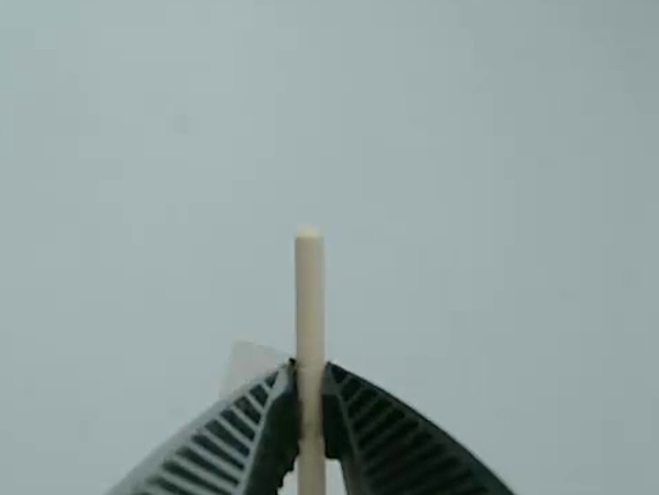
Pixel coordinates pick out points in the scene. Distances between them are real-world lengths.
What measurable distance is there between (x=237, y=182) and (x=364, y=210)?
0.344ft

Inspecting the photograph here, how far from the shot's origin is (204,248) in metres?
0.426

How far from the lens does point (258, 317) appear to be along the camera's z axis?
1.463 ft

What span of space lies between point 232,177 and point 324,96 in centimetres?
10.0

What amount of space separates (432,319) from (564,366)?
13.7 cm

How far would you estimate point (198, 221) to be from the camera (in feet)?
1.390

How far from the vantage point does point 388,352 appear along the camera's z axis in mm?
485

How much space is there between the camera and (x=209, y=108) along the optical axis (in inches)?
16.83

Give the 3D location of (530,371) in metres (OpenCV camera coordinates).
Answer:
(0.173, 0.107, 0.527)

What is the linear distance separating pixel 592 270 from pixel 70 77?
44.4 cm

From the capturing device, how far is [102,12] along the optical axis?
0.406 m

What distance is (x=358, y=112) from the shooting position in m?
0.483

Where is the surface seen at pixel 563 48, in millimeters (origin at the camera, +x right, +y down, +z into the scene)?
(199, -169, 526)

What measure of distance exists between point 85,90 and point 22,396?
19.6 cm

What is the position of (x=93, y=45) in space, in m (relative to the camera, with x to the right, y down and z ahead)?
(-0.151, -0.128, 0.405)

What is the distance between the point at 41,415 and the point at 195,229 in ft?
0.491

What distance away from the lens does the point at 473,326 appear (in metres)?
0.510

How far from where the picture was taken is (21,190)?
39.6 centimetres
